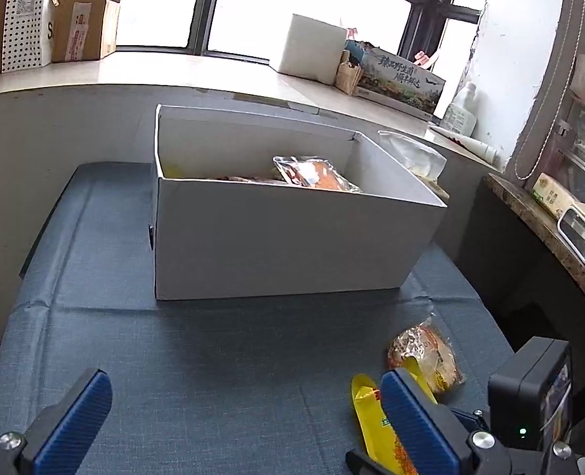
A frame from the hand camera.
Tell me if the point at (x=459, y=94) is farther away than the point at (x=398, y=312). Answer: Yes.
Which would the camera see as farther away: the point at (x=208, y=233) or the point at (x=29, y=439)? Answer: The point at (x=208, y=233).
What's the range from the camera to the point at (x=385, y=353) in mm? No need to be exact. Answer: 298mm.
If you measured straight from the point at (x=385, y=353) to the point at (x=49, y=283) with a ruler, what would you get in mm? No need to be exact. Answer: 331mm.
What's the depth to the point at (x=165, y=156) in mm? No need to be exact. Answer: 388mm.
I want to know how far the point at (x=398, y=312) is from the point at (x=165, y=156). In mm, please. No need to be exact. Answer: 340mm.
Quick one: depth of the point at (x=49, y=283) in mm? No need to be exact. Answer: 240mm.
